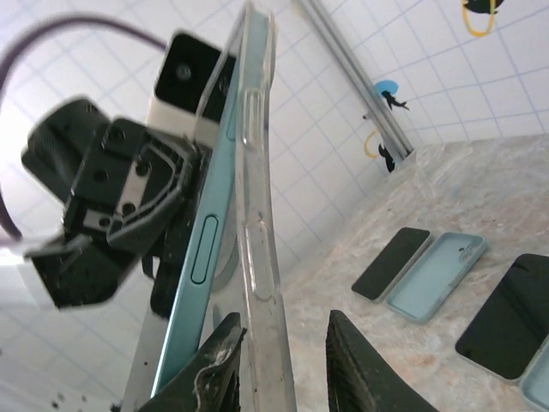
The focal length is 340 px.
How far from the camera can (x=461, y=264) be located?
443 millimetres

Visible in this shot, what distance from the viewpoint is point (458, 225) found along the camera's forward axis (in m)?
0.511

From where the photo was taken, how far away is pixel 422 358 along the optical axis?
378 millimetres

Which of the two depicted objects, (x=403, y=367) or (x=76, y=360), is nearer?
(x=403, y=367)

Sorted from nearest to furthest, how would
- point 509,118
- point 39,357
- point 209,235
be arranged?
point 209,235, point 509,118, point 39,357

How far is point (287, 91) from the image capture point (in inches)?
30.45

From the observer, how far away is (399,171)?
0.785 meters

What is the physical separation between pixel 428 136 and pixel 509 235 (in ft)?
1.355

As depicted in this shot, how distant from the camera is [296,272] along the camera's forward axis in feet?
2.381

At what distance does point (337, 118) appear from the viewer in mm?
822

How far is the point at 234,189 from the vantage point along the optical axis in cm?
9.6

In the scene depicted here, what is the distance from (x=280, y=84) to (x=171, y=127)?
0.617 m

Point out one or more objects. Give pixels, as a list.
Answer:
- clear plastic case [260, 223]

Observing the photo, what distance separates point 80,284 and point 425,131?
76.6cm

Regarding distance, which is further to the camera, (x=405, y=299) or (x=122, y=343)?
(x=122, y=343)

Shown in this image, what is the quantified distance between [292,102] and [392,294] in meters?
0.494

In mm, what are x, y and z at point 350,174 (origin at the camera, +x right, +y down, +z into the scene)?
(183, -80, 849)

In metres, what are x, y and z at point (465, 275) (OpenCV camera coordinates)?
(0.241, 0.088, 0.428)
